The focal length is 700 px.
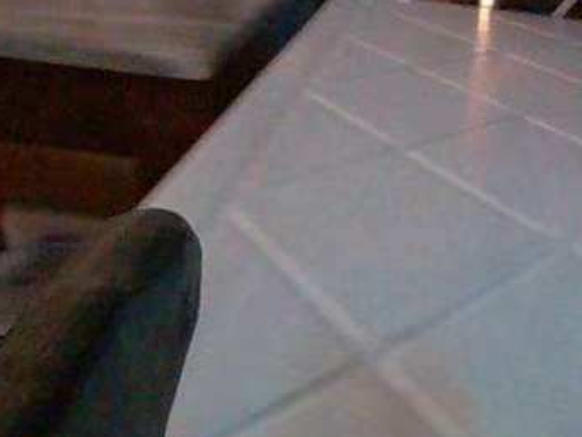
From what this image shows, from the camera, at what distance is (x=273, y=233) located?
0.26 metres

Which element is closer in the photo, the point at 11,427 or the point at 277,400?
the point at 11,427

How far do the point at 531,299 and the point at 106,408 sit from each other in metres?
0.19

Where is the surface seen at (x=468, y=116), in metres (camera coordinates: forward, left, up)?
(0.396, -0.105, 0.060)

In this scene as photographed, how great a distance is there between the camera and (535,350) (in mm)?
206

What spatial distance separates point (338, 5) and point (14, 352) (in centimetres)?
64.3

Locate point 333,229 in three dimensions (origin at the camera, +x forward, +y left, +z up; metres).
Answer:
(0.268, -0.017, -0.004)

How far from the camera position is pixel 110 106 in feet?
1.61

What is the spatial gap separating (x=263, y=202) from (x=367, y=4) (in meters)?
0.46

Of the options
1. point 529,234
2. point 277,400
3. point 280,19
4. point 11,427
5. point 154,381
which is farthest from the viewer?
point 280,19

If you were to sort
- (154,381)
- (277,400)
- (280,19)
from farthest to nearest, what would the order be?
(280,19) → (277,400) → (154,381)

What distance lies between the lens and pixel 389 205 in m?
0.29

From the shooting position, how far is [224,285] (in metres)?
0.23

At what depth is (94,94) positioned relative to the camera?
0.49 metres

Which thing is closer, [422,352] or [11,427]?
[11,427]

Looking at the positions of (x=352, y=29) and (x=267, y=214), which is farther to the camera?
(x=352, y=29)

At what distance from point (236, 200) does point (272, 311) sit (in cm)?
7.7

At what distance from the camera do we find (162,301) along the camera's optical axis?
0.09m

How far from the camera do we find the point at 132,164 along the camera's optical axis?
20.35 inches

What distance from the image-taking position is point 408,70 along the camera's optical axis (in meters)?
0.48

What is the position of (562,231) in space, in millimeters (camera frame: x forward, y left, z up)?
(275, -113, -5)

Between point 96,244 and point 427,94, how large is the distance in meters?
0.37

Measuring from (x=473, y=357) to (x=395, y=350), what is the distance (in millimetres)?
24
